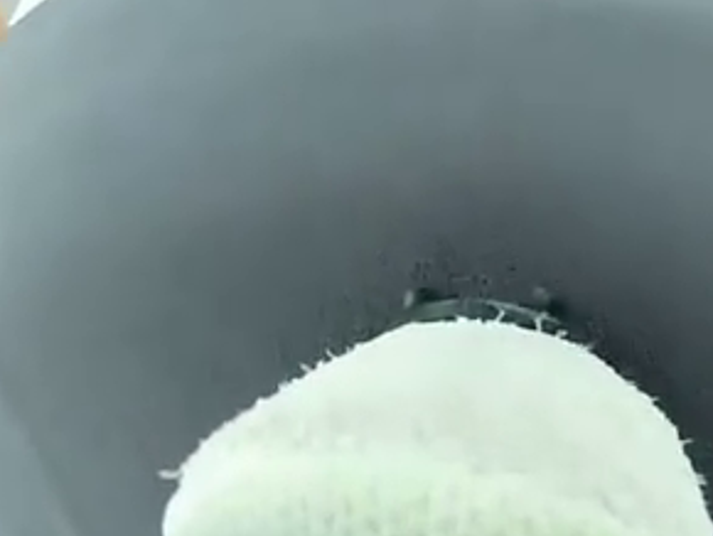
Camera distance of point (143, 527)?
6.3 inches
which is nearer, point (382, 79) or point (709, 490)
point (709, 490)
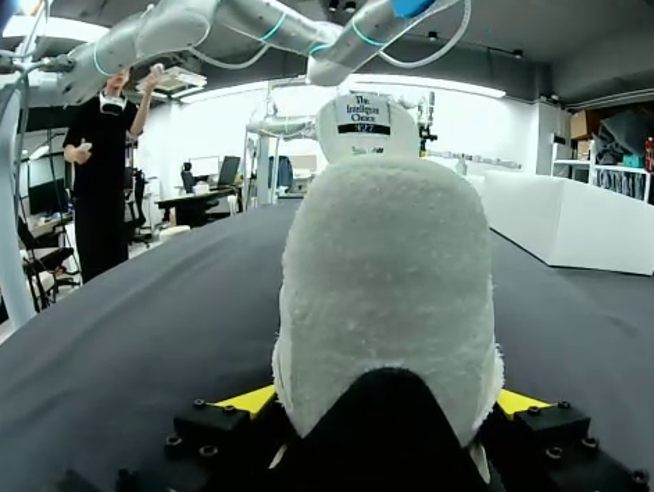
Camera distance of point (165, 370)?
6.3 inches
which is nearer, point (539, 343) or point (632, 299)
point (539, 343)
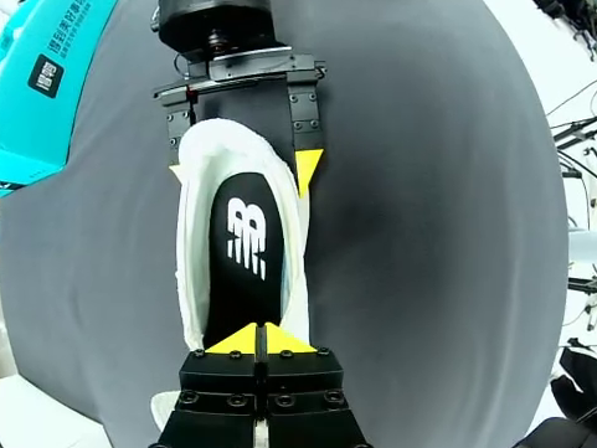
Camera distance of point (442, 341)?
8.4 inches
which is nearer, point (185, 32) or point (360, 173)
point (185, 32)
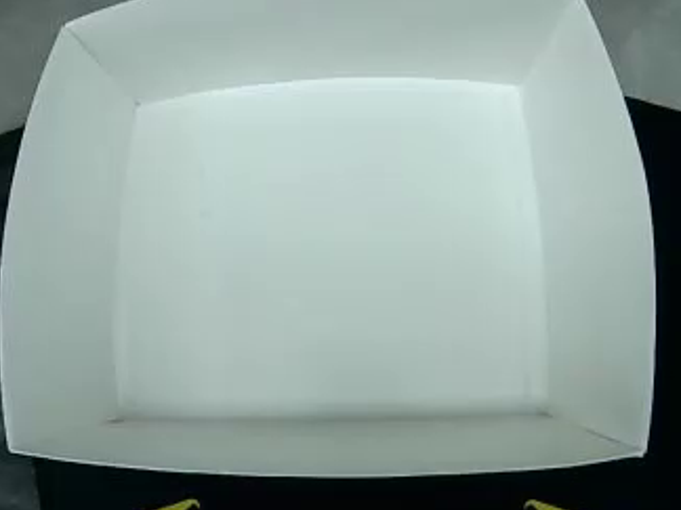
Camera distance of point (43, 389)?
9.4 inches
